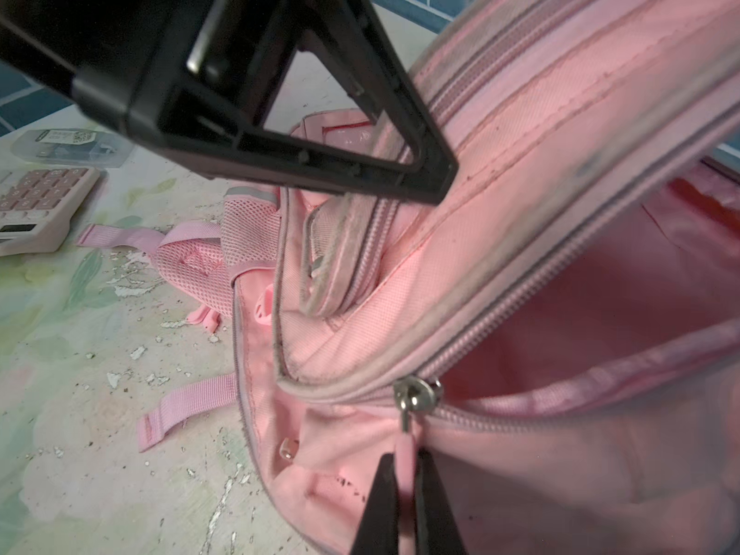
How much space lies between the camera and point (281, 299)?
0.16 metres

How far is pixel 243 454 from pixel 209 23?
25.2cm

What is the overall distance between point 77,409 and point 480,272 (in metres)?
0.34

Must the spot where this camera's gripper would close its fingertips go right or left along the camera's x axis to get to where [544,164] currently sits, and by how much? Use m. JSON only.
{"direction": "right", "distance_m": 0.040}

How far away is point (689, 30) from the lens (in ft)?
0.24

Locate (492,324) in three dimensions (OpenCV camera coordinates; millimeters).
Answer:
(34, 12, 82)

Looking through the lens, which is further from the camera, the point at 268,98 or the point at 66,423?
the point at 66,423

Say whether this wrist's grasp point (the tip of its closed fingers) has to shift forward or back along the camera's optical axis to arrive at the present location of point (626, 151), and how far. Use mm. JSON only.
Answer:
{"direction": "back", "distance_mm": 21}

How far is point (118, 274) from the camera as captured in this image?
1.114 feet

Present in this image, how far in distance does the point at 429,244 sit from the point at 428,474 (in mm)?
63

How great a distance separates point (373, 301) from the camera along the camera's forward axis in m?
0.11

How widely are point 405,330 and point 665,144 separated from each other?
7.8cm

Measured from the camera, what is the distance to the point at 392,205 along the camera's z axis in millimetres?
108

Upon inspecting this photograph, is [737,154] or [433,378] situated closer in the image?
[433,378]

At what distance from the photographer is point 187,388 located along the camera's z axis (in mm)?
272

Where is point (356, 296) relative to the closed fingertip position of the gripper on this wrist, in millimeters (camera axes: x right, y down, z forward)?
(-13, -47, 32)

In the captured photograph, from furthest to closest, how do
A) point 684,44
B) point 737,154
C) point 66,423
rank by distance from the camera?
point 737,154 > point 66,423 > point 684,44

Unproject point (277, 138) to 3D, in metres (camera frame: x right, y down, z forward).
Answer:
(-0.021, -0.031, 0.078)

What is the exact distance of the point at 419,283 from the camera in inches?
3.85

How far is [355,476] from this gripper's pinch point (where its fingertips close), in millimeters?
33

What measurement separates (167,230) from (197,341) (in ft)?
0.45

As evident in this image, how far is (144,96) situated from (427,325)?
7.8 centimetres

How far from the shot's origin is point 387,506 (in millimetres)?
71

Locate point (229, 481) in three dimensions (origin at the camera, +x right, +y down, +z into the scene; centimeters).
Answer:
(-10.1, 14.0, 23.5)

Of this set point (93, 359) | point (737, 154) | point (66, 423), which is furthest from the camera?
point (737, 154)

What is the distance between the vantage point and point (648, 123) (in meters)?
0.07

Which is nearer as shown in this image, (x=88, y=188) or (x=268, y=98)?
(x=268, y=98)
